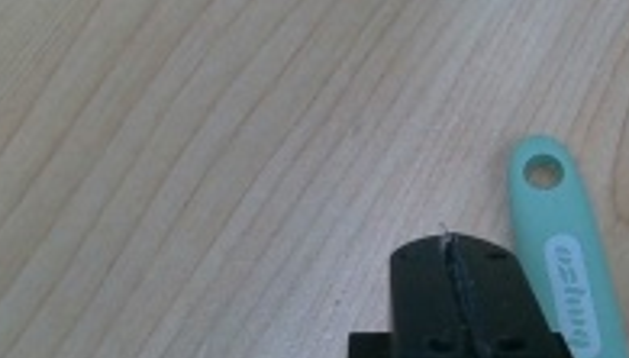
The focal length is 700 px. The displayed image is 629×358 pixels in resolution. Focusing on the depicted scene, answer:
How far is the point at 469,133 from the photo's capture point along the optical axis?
5.96 inches

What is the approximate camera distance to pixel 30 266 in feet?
0.52

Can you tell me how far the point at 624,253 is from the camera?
0.14m

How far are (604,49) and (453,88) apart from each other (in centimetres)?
3.4

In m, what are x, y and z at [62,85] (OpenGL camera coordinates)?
(-0.058, 0.021, -0.173)

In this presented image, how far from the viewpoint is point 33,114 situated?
0.562 feet

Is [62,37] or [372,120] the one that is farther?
[62,37]

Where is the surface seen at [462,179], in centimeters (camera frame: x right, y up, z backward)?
(3.2, 0.0, -14.8)

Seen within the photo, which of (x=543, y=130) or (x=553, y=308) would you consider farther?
(x=543, y=130)

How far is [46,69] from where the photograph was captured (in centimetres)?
17.5

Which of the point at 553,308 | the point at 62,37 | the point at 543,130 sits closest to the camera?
the point at 553,308

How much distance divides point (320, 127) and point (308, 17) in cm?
2.8

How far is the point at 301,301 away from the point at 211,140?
0.04 meters

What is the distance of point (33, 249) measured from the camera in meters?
0.16

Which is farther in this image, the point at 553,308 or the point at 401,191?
the point at 401,191

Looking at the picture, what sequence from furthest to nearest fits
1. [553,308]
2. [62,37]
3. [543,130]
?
1. [62,37]
2. [543,130]
3. [553,308]

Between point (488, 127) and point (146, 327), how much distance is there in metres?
0.09

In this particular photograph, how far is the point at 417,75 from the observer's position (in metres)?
0.16

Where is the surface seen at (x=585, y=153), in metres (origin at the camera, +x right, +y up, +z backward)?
(0.058, 0.005, -0.145)

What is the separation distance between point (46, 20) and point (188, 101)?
4.3cm

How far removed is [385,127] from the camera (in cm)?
15.5

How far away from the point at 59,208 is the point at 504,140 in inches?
3.93

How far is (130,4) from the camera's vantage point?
177 millimetres
